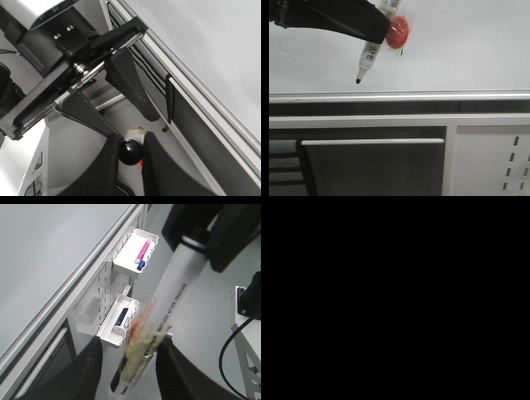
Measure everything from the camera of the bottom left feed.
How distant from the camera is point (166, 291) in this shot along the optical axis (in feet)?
0.320

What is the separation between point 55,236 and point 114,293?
431mm

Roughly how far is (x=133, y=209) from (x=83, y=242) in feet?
0.900

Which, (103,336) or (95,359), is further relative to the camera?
(103,336)

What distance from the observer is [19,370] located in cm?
27.7

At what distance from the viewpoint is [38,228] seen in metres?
0.230

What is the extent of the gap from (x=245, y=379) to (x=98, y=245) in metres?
0.437

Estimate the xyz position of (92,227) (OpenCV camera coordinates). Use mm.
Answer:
(-65, -112, 344)

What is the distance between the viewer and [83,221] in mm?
312

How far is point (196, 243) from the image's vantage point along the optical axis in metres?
0.089

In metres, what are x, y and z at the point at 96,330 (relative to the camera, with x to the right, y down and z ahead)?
(-0.107, 0.112, 0.618)

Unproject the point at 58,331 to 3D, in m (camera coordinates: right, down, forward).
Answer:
(-0.133, 0.069, 0.370)

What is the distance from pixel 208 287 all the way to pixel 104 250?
1149 mm

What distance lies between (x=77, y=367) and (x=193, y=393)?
44 millimetres

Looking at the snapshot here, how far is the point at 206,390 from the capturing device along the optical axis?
0.219 feet

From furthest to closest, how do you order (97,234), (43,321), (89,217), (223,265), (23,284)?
1. (97,234)
2. (89,217)
3. (43,321)
4. (23,284)
5. (223,265)

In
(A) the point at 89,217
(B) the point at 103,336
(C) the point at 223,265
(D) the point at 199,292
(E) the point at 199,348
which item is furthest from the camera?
(D) the point at 199,292

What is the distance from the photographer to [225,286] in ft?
4.743

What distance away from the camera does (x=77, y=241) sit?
0.306 metres

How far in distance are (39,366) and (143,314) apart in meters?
0.296

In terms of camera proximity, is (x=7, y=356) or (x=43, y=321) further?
(x=43, y=321)

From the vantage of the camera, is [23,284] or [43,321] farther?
[43,321]

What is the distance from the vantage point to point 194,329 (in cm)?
119.8
